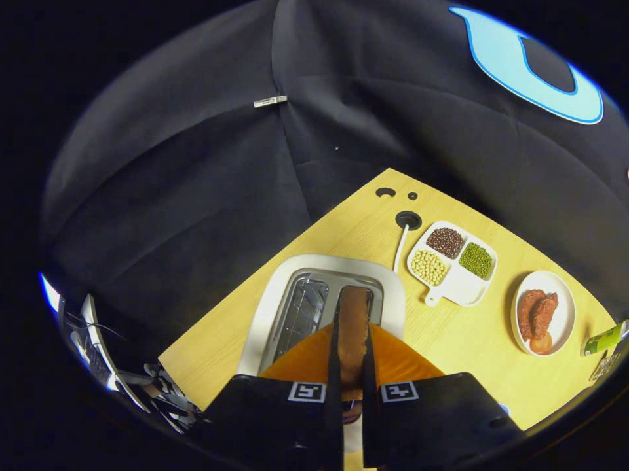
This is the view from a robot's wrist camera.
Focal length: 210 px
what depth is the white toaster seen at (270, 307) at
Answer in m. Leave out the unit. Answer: 0.179
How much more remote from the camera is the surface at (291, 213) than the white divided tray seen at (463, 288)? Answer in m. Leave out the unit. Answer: 0.513
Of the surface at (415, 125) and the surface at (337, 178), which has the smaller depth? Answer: surface at (415, 125)
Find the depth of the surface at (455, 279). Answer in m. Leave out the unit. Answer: 0.299
